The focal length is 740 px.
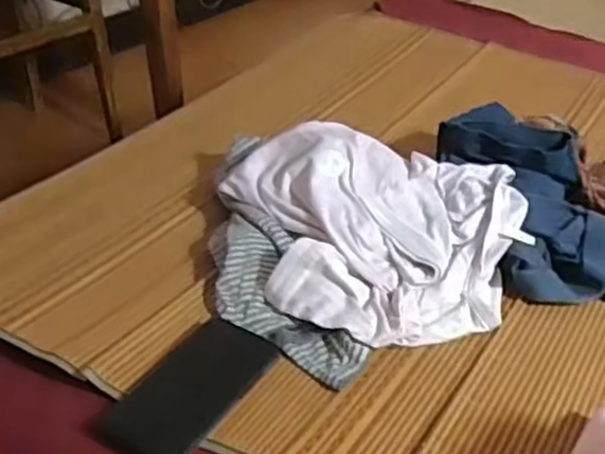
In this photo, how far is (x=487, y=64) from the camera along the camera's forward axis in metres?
1.219

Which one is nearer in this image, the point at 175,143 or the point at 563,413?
the point at 563,413

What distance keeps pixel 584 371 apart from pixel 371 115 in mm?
571

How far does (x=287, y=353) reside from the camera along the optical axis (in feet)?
2.211

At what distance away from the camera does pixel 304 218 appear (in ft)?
2.579

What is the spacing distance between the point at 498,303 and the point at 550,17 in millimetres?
1106

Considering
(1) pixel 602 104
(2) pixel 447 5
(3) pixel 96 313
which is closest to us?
(3) pixel 96 313

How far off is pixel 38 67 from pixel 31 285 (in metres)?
1.251

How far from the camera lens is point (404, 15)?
4.626ft

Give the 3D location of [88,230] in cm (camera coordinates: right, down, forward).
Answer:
(-23.8, 0.4, 84.2)

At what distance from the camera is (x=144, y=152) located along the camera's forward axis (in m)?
1.021

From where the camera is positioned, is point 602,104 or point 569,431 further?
point 602,104

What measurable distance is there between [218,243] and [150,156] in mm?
291

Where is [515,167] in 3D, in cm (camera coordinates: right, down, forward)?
(25.1, -7.0, 86.8)

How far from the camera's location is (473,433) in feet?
1.962

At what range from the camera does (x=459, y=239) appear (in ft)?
2.577

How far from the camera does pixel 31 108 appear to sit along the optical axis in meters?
1.873

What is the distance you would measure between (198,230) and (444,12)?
828mm

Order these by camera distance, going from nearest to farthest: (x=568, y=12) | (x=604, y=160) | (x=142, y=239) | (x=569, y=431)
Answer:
(x=569, y=431)
(x=142, y=239)
(x=604, y=160)
(x=568, y=12)

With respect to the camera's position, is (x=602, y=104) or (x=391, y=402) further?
(x=602, y=104)

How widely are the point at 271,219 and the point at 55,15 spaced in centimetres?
148.2

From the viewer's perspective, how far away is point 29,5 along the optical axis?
1850 millimetres

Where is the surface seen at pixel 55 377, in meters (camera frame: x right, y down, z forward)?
(-0.205, 0.126, 0.624)
